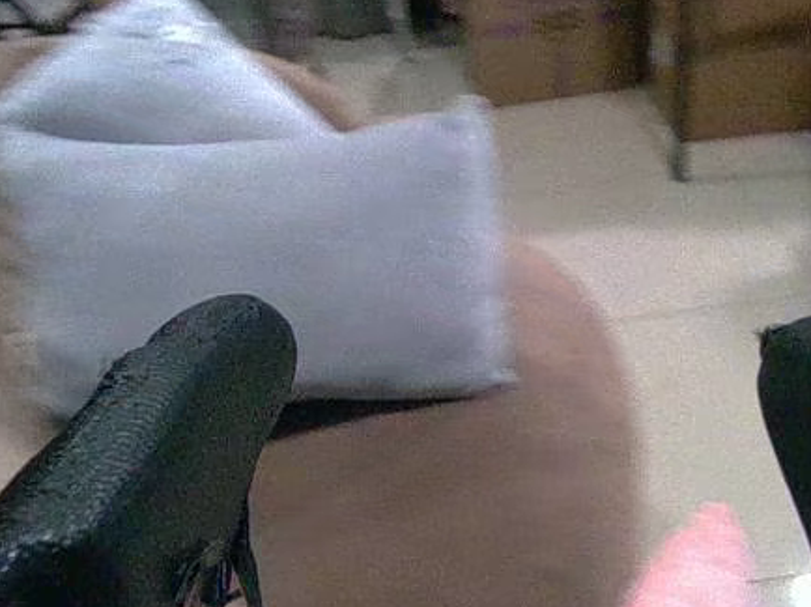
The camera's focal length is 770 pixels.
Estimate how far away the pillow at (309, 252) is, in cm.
60.9
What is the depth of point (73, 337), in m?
0.588
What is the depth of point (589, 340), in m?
0.766
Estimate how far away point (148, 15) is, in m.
0.776
